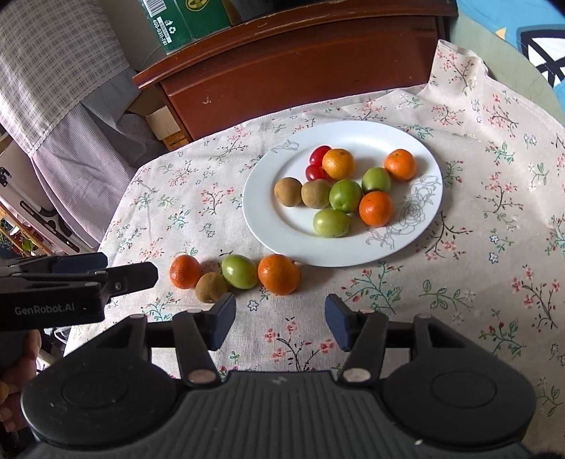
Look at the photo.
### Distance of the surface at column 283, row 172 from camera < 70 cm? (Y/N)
Y.

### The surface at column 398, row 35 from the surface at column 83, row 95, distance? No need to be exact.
62 cm.

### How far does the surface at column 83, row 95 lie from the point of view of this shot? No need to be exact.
40 cm.

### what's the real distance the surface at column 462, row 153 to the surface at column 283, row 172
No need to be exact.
21 cm.

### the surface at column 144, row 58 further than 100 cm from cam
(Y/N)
N.

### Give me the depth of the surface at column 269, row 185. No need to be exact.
28 cm.

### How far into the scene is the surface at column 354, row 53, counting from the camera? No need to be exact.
29 cm.

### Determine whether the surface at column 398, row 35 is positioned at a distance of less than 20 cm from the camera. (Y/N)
N.

